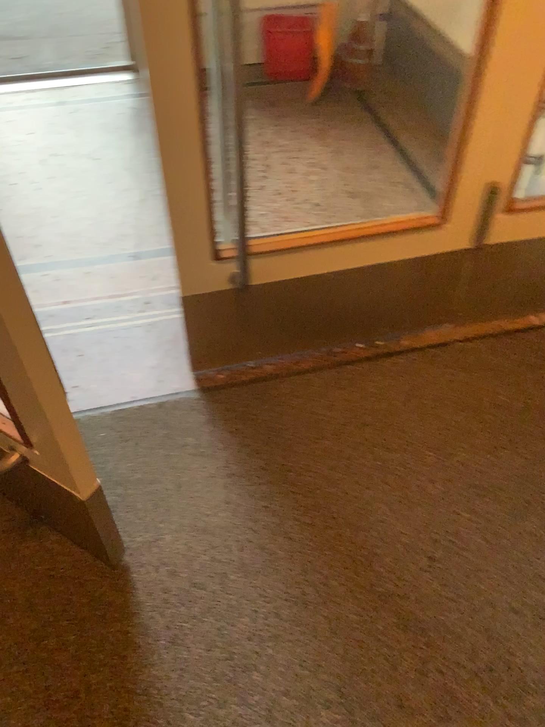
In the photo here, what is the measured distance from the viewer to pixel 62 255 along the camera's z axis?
7.34 ft

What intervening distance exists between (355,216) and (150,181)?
907 mm

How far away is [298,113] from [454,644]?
2606 mm

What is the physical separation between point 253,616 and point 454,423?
2.51ft

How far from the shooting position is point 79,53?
370 cm

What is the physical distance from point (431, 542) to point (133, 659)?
721 millimetres

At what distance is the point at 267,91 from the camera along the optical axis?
3.28 meters

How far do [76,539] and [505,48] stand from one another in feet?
4.84

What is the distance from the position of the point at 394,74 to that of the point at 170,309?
1.98m

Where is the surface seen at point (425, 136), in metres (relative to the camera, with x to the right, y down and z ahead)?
(0.72, -1.03, 2.83)

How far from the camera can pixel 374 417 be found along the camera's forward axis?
1.71 meters

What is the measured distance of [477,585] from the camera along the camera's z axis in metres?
1.37

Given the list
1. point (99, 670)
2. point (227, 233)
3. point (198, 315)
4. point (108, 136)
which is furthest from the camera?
point (108, 136)

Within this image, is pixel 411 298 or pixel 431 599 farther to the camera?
pixel 411 298

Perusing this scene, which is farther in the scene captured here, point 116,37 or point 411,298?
point 116,37

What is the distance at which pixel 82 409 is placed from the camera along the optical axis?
5.65ft

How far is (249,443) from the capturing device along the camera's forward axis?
165cm

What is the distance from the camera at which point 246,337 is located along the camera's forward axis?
1.81 meters

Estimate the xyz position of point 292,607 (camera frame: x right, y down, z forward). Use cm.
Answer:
(5, 56, 134)

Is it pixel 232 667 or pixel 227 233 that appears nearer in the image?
pixel 232 667

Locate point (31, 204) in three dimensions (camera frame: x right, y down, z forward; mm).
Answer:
(-992, -625, 2492)

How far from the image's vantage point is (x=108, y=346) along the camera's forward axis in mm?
1904

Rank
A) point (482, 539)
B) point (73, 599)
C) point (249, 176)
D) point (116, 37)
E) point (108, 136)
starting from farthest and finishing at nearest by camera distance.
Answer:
point (116, 37) > point (108, 136) > point (249, 176) > point (482, 539) > point (73, 599)
